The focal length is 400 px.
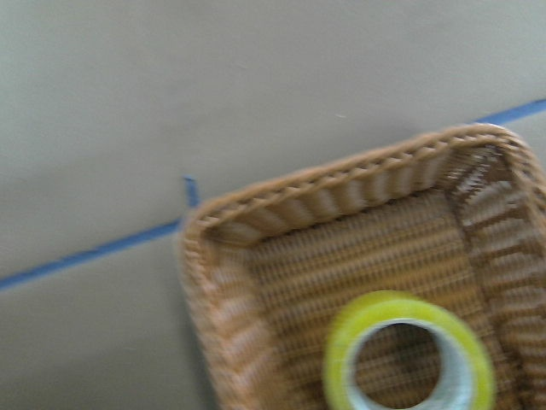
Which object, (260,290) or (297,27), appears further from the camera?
(297,27)

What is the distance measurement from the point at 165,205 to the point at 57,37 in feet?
0.609

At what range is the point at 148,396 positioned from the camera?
1.089 feet

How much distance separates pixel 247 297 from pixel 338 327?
0.240 feet

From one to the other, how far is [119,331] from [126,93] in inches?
8.15

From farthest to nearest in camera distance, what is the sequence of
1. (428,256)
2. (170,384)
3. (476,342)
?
(170,384)
(428,256)
(476,342)

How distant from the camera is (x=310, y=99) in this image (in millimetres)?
337

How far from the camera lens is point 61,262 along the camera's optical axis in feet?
1.137

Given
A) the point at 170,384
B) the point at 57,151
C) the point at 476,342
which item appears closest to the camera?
the point at 476,342

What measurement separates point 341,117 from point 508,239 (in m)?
0.156

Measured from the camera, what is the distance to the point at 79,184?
0.349m

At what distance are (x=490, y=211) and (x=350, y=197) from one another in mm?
98

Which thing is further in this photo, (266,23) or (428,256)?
(266,23)

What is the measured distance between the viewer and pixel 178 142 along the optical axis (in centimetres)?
34.4

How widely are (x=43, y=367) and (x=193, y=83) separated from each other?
0.916 ft

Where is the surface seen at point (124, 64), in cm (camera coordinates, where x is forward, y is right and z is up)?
(35.2, -13.2, 12.7)

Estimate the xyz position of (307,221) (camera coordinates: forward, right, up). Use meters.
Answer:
(0.312, 0.027, -0.011)

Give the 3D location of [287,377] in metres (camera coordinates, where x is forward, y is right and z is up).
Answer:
(0.313, 0.011, -0.135)

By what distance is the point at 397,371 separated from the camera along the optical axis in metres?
0.307

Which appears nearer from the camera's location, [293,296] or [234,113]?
[293,296]

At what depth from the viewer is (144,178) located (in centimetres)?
34.5

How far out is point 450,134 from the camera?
0.836 feet

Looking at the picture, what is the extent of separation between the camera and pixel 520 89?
32.2 cm
